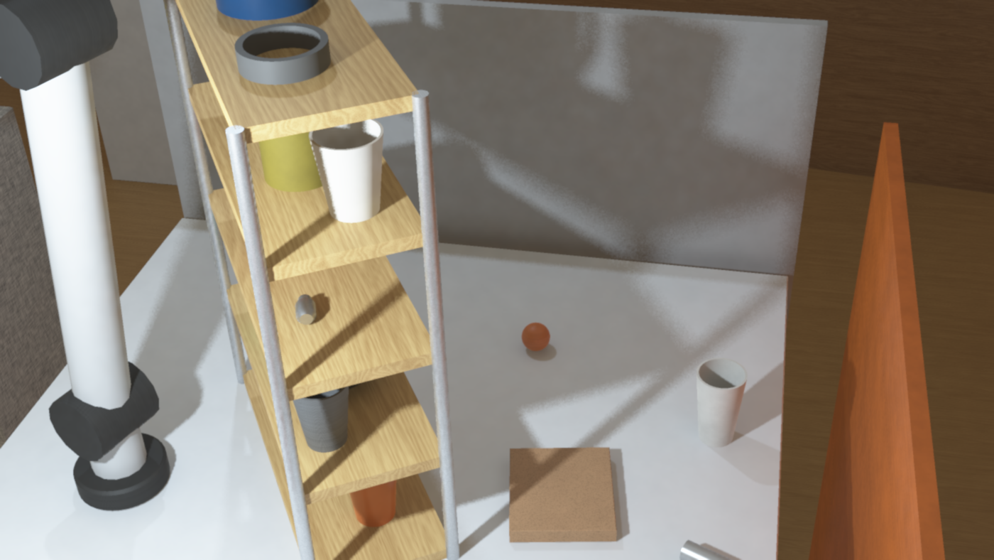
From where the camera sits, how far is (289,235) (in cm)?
123.6

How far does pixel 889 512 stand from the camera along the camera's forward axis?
4.425 feet

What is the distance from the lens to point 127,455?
1.58m

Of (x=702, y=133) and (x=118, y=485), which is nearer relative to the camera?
(x=118, y=485)

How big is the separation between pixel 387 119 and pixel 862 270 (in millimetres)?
793

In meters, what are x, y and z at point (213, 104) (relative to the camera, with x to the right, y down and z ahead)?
(-0.343, -0.212, 1.480)

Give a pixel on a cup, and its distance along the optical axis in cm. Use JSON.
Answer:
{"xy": [350, 168], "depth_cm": 120.7}

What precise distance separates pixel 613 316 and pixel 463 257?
0.29 meters

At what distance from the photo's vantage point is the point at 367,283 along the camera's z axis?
1.43 metres

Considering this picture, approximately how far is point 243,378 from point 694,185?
30.01 inches

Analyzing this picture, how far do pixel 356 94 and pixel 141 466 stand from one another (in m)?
0.70

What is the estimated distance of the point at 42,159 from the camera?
1281 millimetres

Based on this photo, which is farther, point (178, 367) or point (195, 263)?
point (195, 263)

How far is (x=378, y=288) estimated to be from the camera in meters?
1.42

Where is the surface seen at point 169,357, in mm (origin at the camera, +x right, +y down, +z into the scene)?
(-495, 118, 1848)

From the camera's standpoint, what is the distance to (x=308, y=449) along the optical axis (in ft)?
4.68

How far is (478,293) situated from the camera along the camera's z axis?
6.432 feet
